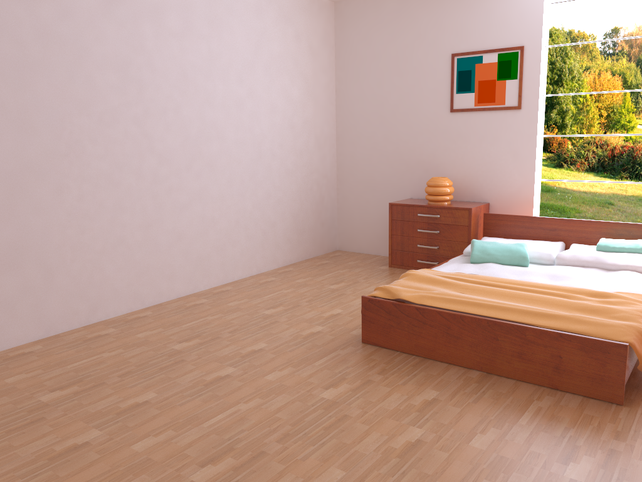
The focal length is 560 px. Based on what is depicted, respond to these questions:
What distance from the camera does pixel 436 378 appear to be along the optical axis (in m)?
2.89

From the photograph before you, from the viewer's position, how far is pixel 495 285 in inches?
133

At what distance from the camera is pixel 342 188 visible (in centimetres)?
601

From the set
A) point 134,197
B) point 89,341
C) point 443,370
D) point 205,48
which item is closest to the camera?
point 443,370

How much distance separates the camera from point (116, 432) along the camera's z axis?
2.42 meters

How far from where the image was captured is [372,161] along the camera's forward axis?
5730 mm

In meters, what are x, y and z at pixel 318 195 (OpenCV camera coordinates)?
(-0.03, -0.47, 5.80)

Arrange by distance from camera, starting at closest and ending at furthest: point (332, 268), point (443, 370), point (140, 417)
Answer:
point (140, 417) < point (443, 370) < point (332, 268)

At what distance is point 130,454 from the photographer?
2.24 m

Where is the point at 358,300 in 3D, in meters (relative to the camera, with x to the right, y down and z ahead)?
(0.29, 0.46, 4.28)

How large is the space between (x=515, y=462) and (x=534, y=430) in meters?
0.29

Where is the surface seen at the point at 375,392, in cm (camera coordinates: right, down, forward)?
(27, 75, 274)

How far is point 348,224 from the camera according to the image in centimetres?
604

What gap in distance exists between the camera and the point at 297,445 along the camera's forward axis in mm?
2288

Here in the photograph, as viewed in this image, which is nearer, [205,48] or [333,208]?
[205,48]

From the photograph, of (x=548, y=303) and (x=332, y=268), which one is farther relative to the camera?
(x=332, y=268)

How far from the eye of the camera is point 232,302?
4.30 metres

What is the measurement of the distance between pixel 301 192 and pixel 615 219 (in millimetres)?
3649

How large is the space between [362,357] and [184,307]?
163 cm

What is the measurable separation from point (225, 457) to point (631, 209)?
5703mm

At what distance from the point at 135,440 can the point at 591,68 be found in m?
6.08

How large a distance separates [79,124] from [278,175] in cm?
201

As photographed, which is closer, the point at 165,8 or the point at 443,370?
the point at 443,370
